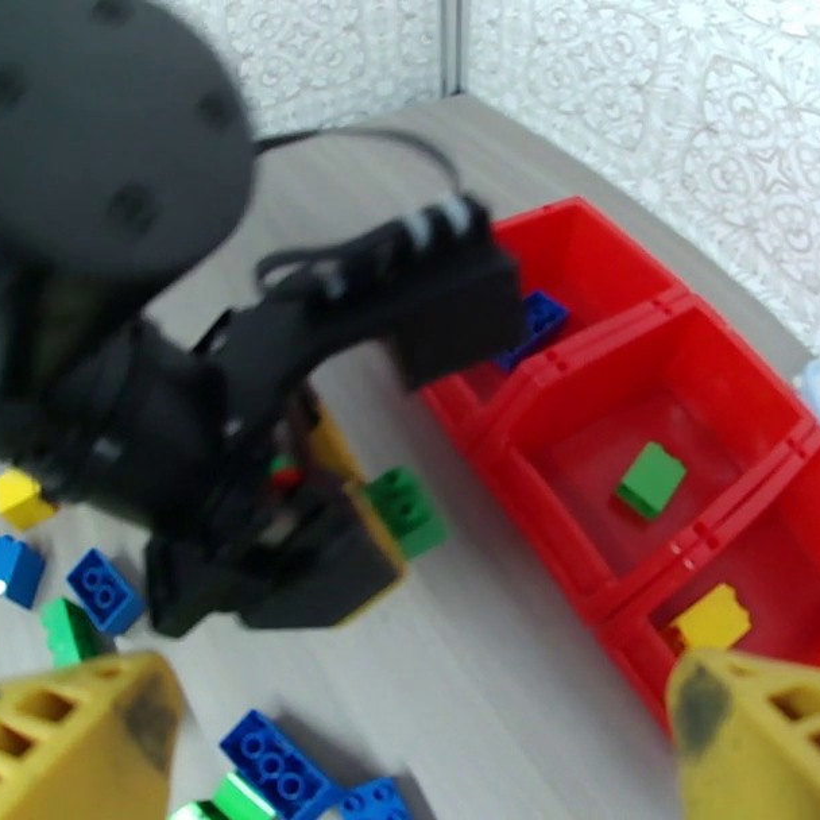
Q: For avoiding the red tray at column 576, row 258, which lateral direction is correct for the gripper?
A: Left.
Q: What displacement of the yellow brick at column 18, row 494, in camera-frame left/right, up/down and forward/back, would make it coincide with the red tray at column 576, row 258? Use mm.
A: 398 mm to the right, then 175 mm up, then 110 mm forward.
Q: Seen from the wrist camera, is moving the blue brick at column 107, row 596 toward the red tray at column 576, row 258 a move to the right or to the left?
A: Right.
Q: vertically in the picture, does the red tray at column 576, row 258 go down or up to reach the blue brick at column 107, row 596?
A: Down.
